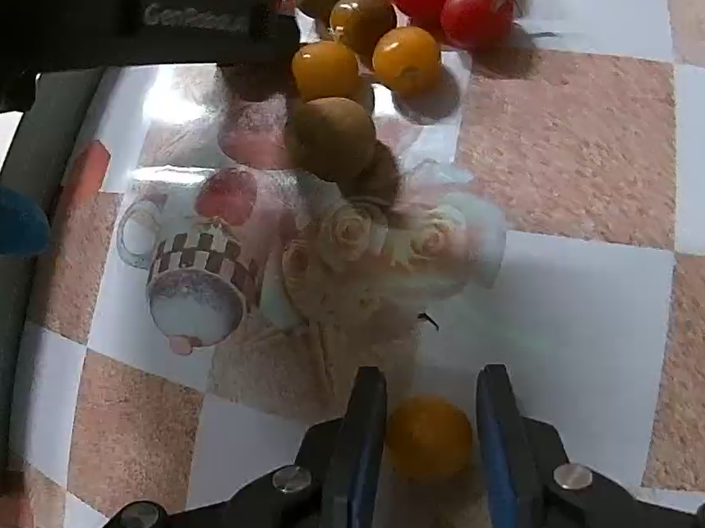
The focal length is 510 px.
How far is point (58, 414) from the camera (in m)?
0.16
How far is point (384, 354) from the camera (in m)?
0.14
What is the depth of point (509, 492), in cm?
7.7
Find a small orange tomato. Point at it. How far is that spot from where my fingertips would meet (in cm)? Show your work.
Where the fingertips would meet: pixel (432, 396), depth ≈ 12.9 cm
Small orange tomato: pixel (406, 61), depth ≈ 14.1 cm
Forward = object depth − fingertip depth = 14.1 − 12.9 = 1.2 cm
Right of the fingertips ≈ -0.8 cm
Down from the fingertips ≈ -9.4 cm
Distance = √(forward² + right² + down²) = √(1.2² + (-0.8)² + (-9.4)²) = 9.5 cm
